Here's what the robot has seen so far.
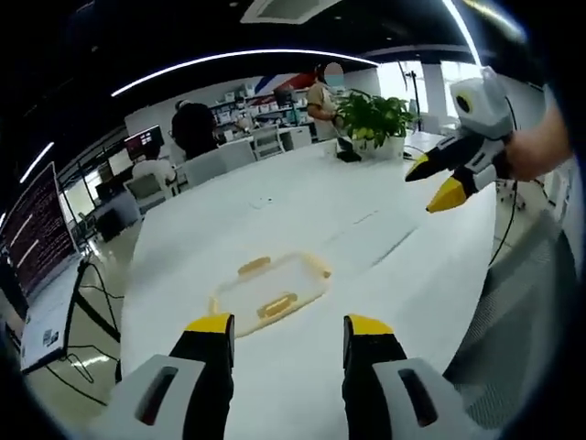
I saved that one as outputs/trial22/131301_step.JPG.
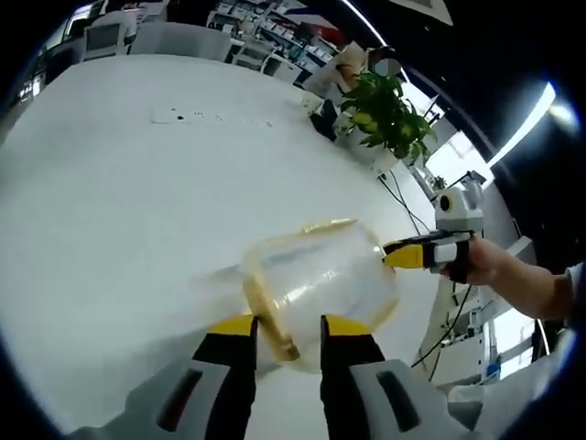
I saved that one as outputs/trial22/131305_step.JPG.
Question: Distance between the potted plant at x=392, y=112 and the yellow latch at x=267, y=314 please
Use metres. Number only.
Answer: 0.62

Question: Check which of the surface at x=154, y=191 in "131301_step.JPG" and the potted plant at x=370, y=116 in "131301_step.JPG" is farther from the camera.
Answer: surface at x=154, y=191 in "131301_step.JPG"

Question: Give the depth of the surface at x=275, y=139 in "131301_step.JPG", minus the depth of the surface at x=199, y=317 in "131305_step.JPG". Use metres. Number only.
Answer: 2.98

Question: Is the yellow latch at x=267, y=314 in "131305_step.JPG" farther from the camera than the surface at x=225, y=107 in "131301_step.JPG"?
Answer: No

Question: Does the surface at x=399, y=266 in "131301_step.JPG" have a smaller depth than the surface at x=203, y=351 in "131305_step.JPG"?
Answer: No

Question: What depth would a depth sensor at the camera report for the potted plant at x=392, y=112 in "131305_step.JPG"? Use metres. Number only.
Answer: 0.45

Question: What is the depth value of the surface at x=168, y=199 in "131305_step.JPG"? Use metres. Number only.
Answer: 0.19

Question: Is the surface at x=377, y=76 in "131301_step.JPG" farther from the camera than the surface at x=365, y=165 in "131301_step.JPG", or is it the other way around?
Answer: surface at x=377, y=76 in "131301_step.JPG"

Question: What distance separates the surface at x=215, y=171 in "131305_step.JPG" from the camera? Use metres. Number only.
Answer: 0.25

